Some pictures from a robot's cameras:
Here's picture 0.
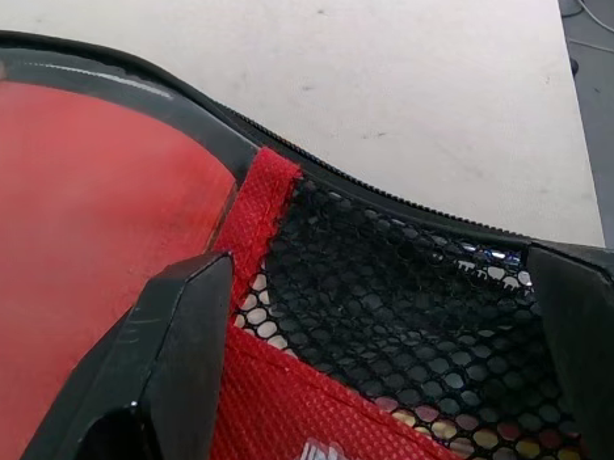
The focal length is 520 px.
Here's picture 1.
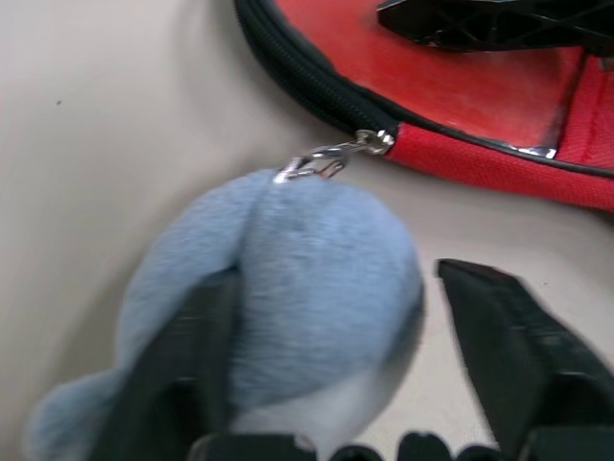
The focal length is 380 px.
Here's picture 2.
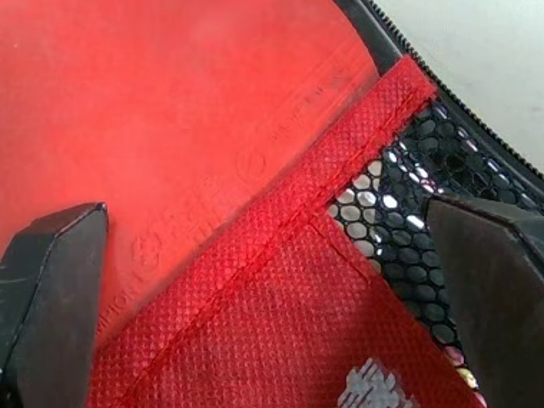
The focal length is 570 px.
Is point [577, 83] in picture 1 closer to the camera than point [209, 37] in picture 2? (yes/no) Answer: No
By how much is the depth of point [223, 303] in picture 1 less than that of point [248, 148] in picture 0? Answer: 5.3 centimeters
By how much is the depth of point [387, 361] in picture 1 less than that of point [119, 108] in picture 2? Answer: 2.3 centimeters
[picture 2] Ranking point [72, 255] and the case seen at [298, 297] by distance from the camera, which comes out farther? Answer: The case seen at [298, 297]
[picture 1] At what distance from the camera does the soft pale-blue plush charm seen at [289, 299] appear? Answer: ~8.3 centimeters
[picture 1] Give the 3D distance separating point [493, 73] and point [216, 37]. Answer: ~11.4 centimeters
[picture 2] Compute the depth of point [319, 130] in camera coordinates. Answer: ~12.1 centimeters
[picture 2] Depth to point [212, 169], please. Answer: ~11.3 centimeters
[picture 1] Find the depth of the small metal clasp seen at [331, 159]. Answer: ~13.0 centimeters
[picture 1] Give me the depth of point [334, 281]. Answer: ~8.5 centimeters
